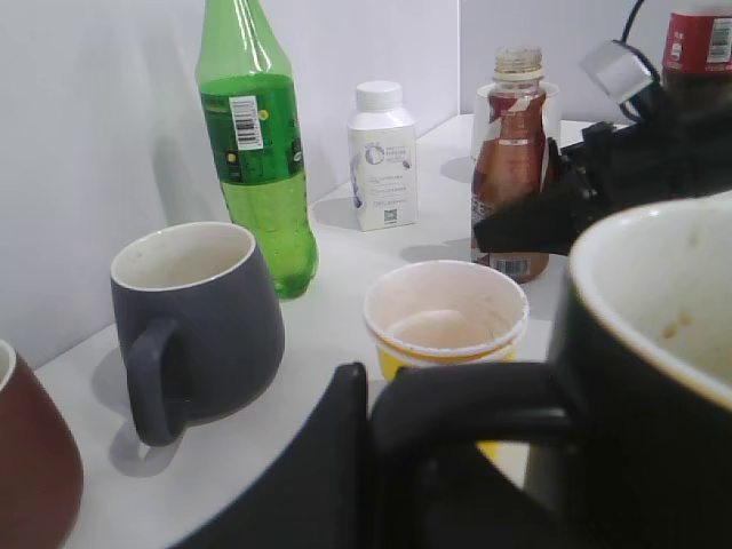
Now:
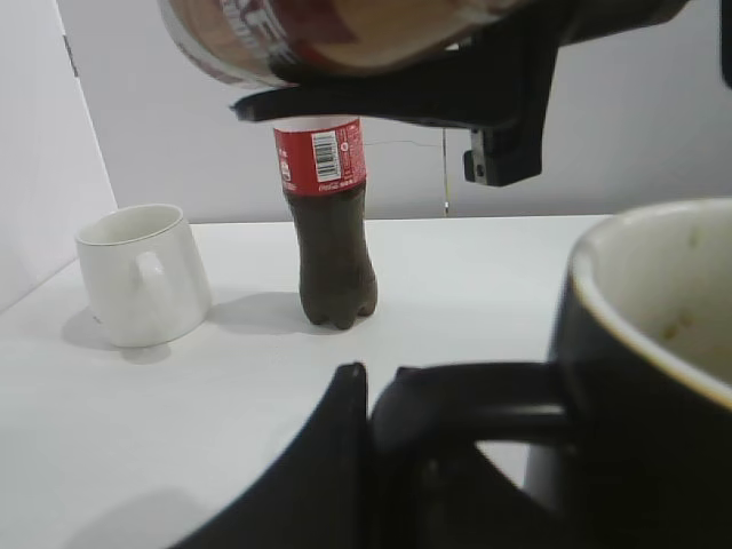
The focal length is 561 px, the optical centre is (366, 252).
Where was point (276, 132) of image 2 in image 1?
[675, 17]
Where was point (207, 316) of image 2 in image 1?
hidden
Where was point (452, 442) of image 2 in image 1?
on the gripper
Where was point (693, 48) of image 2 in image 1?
out of view
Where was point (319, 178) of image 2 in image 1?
[707, 60]
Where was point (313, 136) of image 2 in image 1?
[714, 21]
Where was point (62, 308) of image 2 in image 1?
[434, 158]
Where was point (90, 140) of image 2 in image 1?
[456, 36]
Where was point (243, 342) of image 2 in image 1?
hidden
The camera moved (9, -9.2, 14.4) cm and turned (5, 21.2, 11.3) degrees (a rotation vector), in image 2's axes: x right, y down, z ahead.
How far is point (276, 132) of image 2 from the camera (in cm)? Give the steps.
In image 1: (675, 17)
Lens distortion: small
Without the rotation = (675, 17) rotated by (-5, -21.2, -11.3) degrees = (398, 64)
Parallax in x = 398 − 276 = 122 px
Pixels from centre = 398 − 366 = 32 px
Depth = (focal length × move right − pixels from centre × move ahead) / parallax = (561 × 9 − 32 × 14.4) / 122 = (5049 − 460.8) / 122 = 4588.2 / 122 = 37.6 cm
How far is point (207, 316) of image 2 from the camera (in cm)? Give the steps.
In image 1: hidden, so can't triangulate
Depth ≈ 47.1 cm
